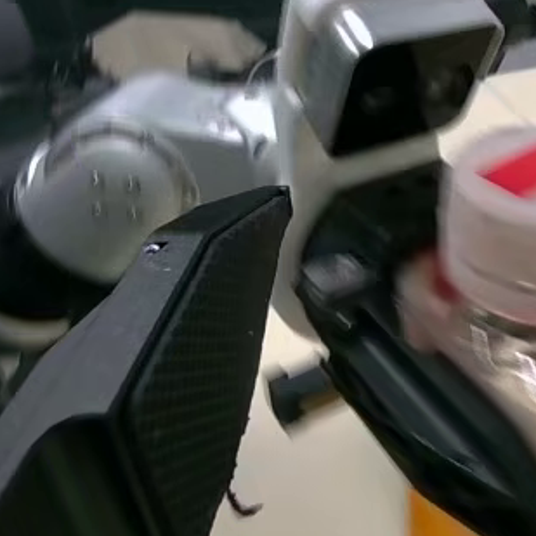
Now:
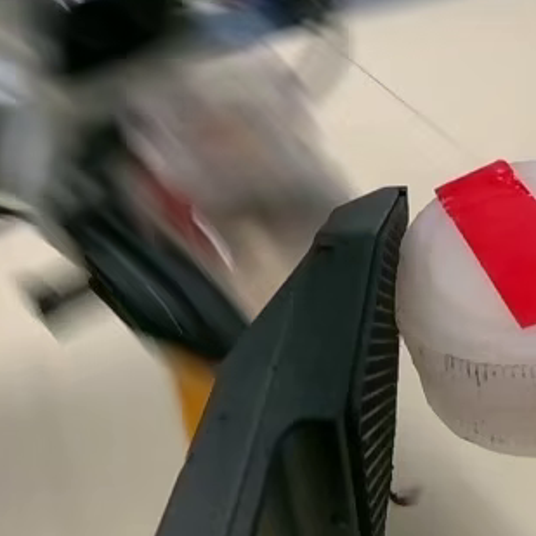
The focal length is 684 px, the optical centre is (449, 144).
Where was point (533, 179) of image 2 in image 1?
moved
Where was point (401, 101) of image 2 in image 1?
out of view
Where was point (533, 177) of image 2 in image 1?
moved
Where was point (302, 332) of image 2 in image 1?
on the gripper
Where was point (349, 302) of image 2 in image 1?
on the gripper
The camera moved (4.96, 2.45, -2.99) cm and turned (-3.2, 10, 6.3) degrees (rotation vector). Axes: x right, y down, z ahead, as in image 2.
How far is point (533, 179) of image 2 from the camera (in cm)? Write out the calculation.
In image 1: it moved, so can't triangulate
Estimated depth ~ 9.4 cm
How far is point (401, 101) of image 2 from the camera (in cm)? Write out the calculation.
In image 1: out of view, so can't triangulate
Estimated depth ~ 60.8 cm
